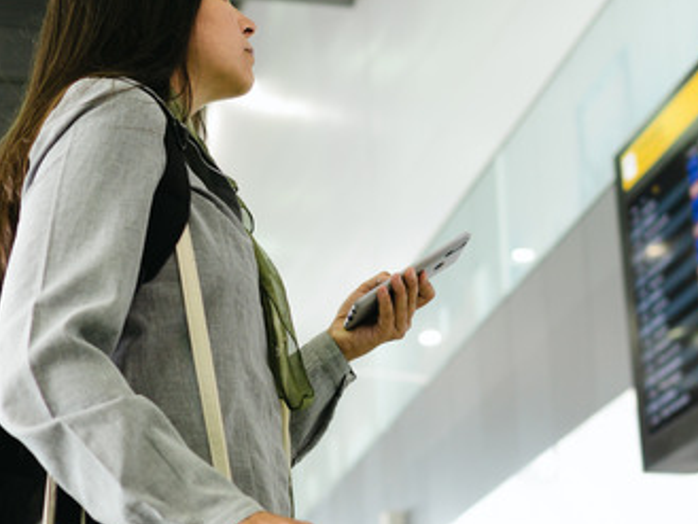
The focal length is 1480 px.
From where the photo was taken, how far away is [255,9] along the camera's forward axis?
38.3 ft

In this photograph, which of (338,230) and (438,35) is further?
(338,230)

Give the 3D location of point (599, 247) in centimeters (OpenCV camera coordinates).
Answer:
(91, -5, 549)

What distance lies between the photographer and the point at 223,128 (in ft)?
41.0

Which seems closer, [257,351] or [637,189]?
[257,351]

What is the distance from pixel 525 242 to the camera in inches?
247

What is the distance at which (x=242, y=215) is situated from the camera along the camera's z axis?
140 cm

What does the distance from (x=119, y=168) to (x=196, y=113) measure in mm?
428

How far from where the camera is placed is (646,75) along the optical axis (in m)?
5.24

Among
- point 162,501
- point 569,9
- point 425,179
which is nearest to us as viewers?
point 162,501

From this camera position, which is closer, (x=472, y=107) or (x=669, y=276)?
(x=669, y=276)

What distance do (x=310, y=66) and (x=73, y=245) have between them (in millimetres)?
8980

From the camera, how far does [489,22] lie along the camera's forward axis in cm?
689

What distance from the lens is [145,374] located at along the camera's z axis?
1.21m

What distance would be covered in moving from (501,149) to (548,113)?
55 centimetres

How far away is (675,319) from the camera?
4580mm

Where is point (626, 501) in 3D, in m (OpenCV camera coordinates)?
(0.98, 0.85, 5.25)

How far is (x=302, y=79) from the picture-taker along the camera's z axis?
33.5ft

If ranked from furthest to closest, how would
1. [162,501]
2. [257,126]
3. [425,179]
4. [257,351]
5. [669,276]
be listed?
[257,126], [425,179], [669,276], [257,351], [162,501]

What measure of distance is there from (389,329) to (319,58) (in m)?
8.37

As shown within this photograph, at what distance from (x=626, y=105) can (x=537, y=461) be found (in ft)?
5.06

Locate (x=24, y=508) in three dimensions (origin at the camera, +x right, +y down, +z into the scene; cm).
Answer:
(-26, 19, 116)

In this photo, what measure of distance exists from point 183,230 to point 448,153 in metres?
6.11
